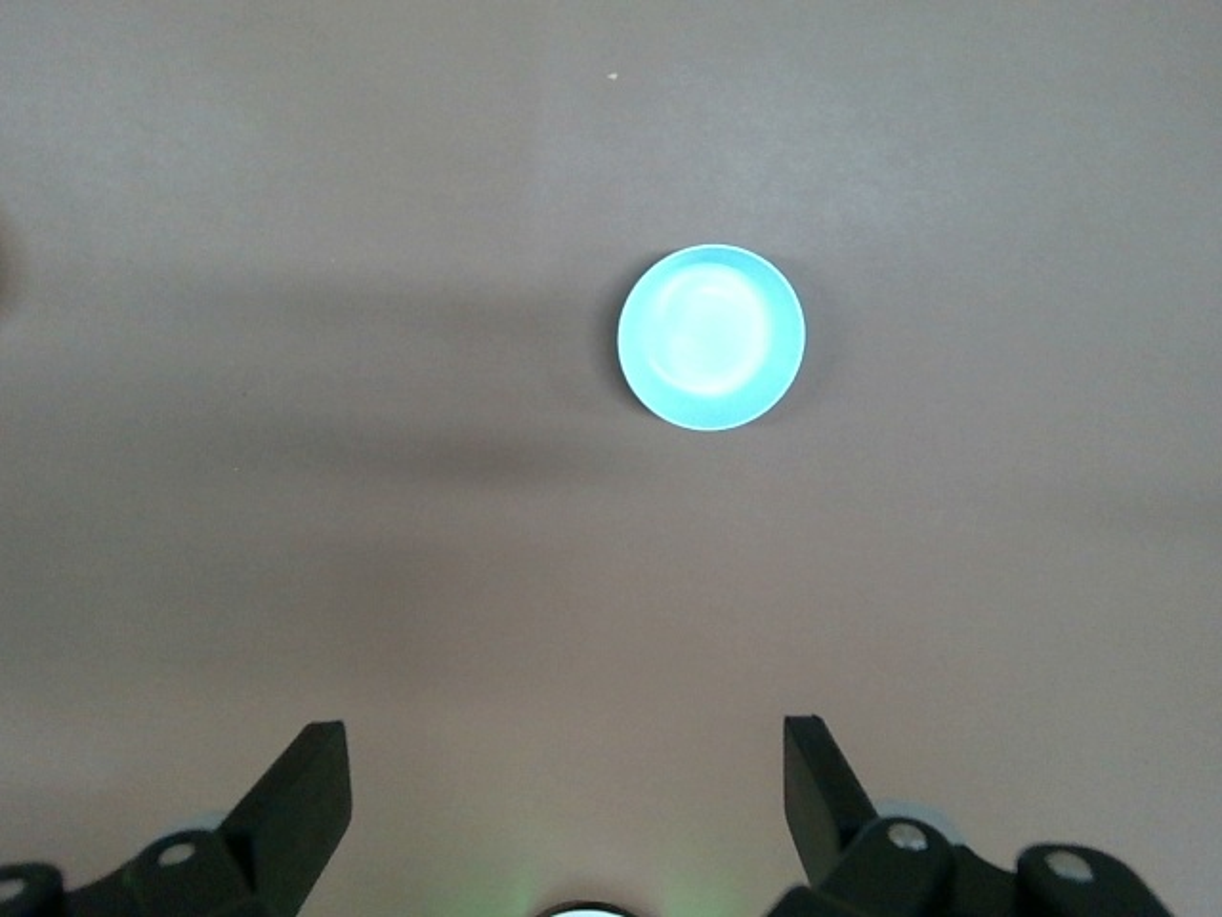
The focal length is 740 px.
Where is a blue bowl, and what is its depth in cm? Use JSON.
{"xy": [711, 323], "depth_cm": 51.0}
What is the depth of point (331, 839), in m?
0.138
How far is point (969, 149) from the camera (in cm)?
47.3
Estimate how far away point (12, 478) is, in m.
0.562
